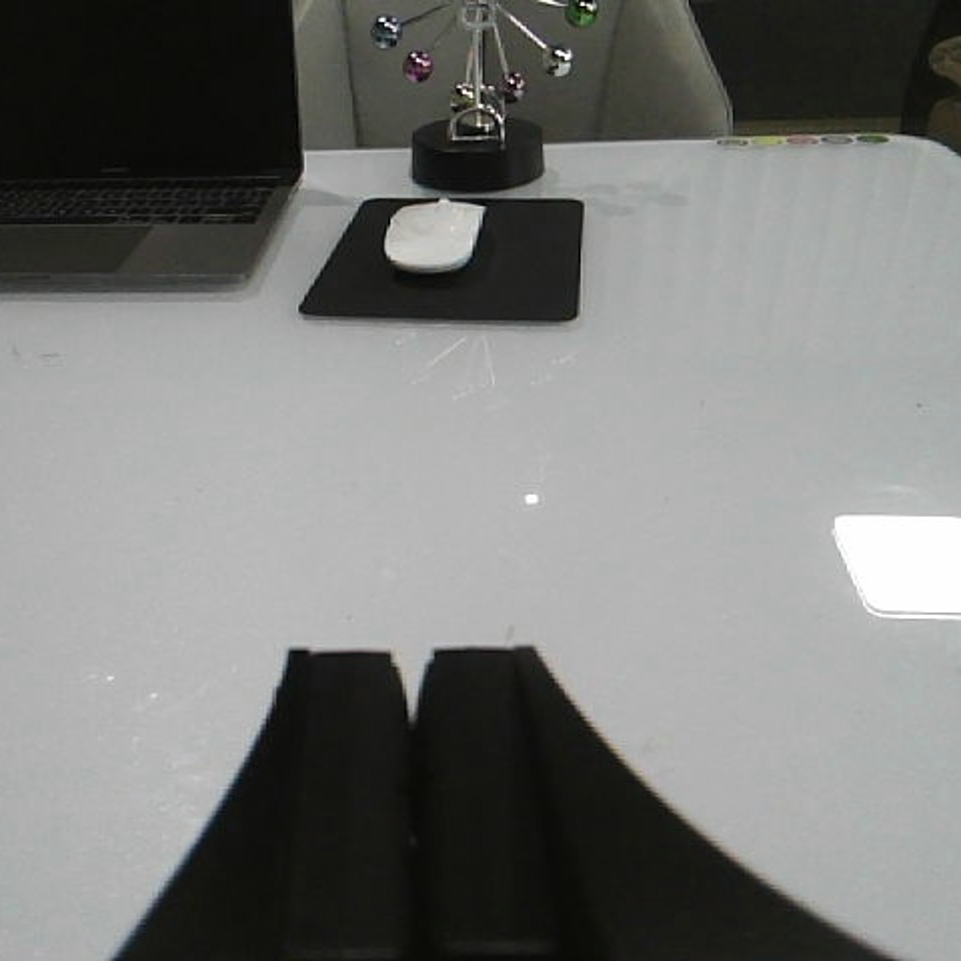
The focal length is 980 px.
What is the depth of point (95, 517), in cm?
41.9
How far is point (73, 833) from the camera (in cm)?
28.8
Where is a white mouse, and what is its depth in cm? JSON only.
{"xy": [435, 237], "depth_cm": 61.9}
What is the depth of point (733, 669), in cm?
32.8
